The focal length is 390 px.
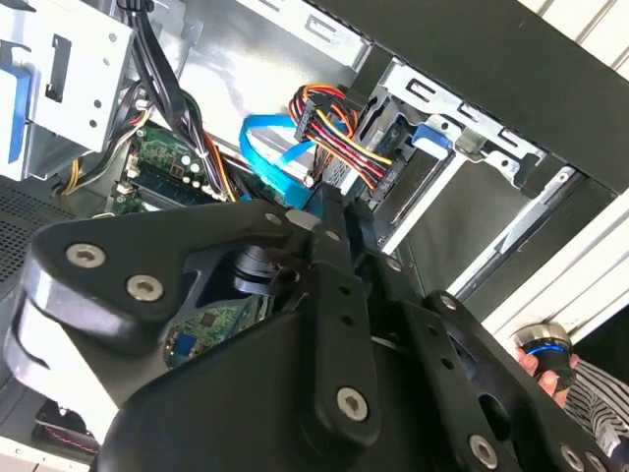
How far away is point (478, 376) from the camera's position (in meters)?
0.104

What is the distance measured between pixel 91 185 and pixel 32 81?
218 mm

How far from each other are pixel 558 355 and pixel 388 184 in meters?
0.373

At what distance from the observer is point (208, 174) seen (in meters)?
0.289

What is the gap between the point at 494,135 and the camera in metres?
0.166

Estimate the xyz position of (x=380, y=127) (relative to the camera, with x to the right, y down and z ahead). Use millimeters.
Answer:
(34, -53, 195)

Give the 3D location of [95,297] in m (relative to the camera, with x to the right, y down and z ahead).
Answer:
(-0.037, 0.011, 0.066)

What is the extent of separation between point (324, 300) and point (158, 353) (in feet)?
0.118

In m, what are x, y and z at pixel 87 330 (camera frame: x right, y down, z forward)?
(-0.040, 0.017, 0.068)

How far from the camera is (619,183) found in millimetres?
170

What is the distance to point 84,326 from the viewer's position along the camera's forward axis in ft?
0.222

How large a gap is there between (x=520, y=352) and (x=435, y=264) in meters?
0.262

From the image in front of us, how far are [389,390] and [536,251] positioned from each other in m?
0.146

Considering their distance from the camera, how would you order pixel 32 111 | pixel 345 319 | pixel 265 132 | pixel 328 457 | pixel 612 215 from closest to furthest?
1. pixel 328 457
2. pixel 345 319
3. pixel 32 111
4. pixel 265 132
5. pixel 612 215

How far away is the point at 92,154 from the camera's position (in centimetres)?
34.7

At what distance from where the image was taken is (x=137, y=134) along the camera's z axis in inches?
12.94

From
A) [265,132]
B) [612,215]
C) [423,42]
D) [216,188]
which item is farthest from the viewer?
[612,215]

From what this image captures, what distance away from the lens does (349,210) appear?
0.156 meters

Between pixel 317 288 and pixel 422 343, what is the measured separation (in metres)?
0.027

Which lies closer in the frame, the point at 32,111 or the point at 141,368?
the point at 141,368

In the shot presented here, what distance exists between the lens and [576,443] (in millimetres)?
85

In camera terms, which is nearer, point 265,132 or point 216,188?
point 216,188

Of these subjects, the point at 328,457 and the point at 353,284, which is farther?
the point at 353,284
